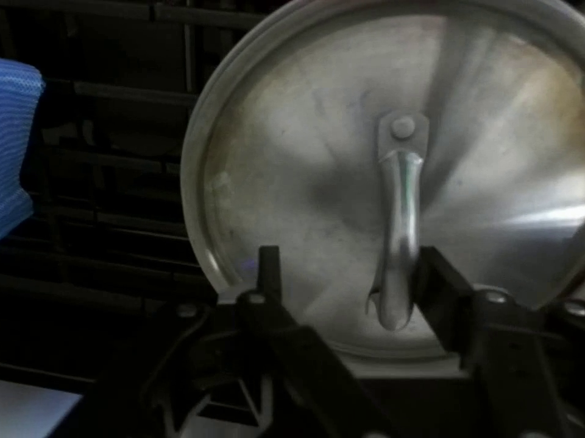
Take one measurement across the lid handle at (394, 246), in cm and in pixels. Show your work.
Physical size ≈ 8.7 cm
Edges: (388, 329), (404, 112)
Size in the image = √((404 − 388)² + (329 − 112)²) = 218 px
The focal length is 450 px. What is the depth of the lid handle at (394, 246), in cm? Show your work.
Depth = focal length × physical size ÷ size in the image = 450 × 8.7 ÷ 218 = 18.0 cm
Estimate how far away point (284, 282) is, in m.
0.219
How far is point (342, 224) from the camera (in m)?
0.204
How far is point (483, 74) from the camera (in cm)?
16.8
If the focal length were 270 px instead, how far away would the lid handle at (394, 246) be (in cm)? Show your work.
Depth = focal length × physical size ÷ size in the image = 270 × 8.7 ÷ 218 = 10.8 cm
